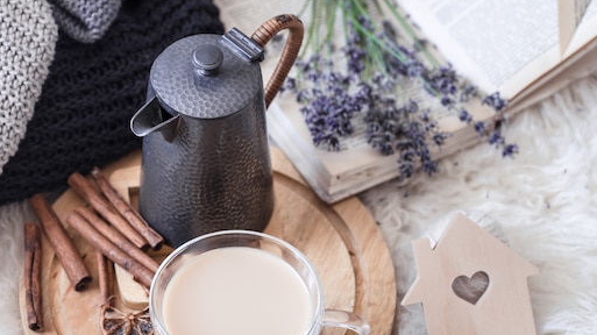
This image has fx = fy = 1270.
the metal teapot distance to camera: 799mm
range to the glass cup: 792mm
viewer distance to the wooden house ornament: 869mm
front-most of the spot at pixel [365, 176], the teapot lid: the teapot lid
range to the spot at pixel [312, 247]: 903mm
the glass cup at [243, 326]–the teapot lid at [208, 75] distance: 159mm
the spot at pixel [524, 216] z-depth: 936mm
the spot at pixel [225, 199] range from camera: 849mm
